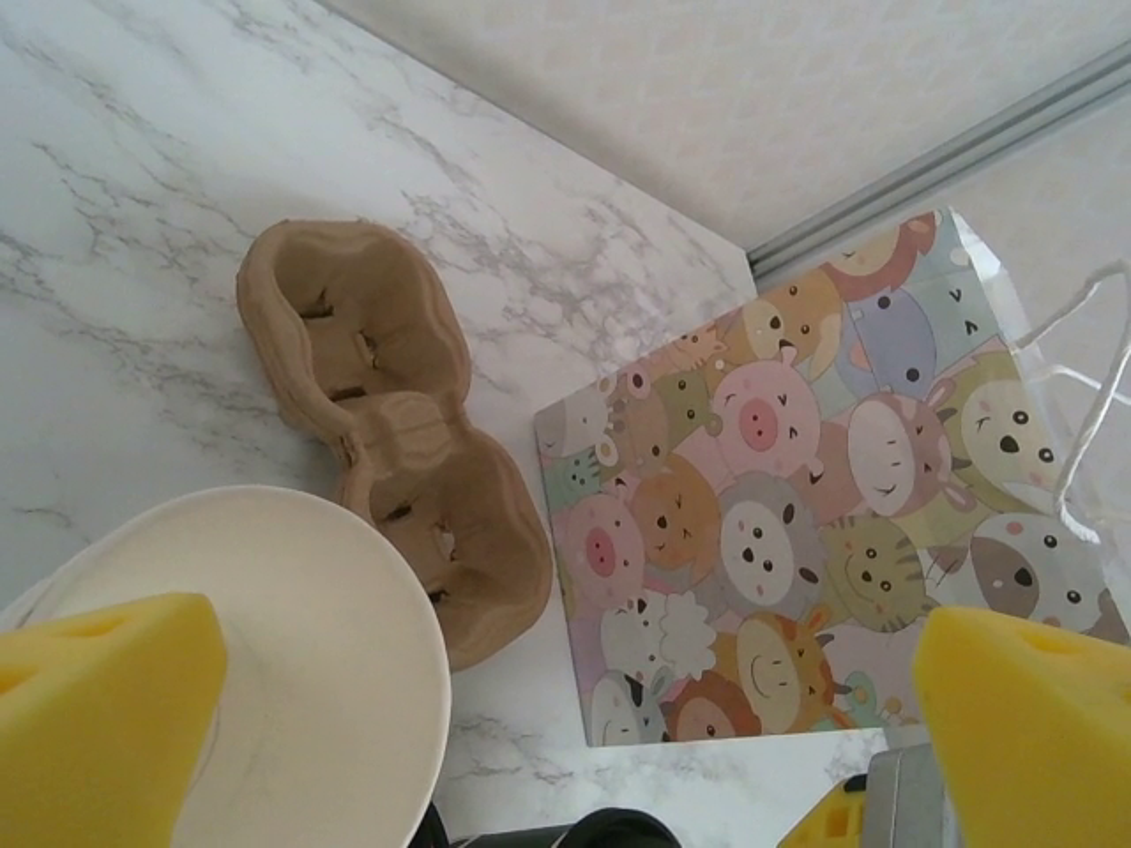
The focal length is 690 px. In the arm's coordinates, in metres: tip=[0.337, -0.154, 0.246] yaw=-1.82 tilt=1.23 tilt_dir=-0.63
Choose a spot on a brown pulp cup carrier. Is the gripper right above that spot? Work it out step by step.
Brown pulp cup carrier: at (380, 416)
Where the gripper would land: (299, 698)
Gap right in the picture ~ 0.058 m
Gap up in the picture ~ 0.137 m
Picture right, in the arm's axes = (cos(yaw), sin(yaw)) = (cos(-1.82), sin(-1.82)) = (-0.247, -0.969)
Picture up, in the arm's axes = (-sin(yaw), cos(yaw)) = (0.969, -0.247)
Move = gap right * picture right + gap up * picture up = 0.058 * (-0.247, -0.969) + 0.137 * (0.969, -0.247) = (0.118, -0.090) m
Goal = tip + move = (0.337, -0.154) + (0.118, -0.090) = (0.455, -0.244) m
Distance to move = sqrt(0.118**2 + (-0.090)**2) = 0.148 m
Lined up (within 0.02 m)? 0.148 >= 0.02, so no
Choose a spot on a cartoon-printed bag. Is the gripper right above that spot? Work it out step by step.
Cartoon-printed bag: at (831, 513)
Where the gripper would land: (299, 698)
Gap right in the picture ~ 0.224 m
Gap up in the picture ~ 0.106 m
Picture right, in the arm's axes = (cos(yaw), sin(yaw)) = (cos(-1.82), sin(-1.82)) = (-0.247, -0.969)
Picture up, in the arm's axes = (-sin(yaw), cos(yaw)) = (0.969, -0.247)
Move = gap right * picture right + gap up * picture up = 0.224 * (-0.247, -0.969) + 0.106 * (0.969, -0.247) = (0.047, -0.243) m
Goal = tip + move = (0.337, -0.154) + (0.047, -0.243) = (0.384, -0.397) m
Distance to move = sqrt(0.047**2 + (-0.243)**2) = 0.248 m
Lined up (within 0.02 m)? 0.248 >= 0.02, so no
